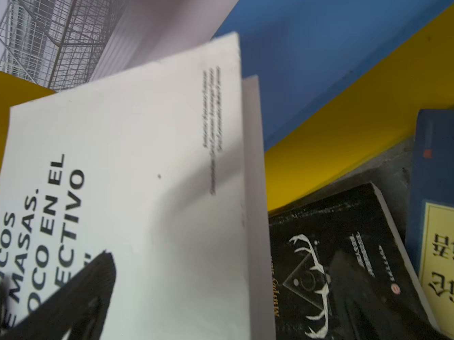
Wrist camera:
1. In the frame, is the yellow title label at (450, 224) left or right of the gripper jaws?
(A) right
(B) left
A
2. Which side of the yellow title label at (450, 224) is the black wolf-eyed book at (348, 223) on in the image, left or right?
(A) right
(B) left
B
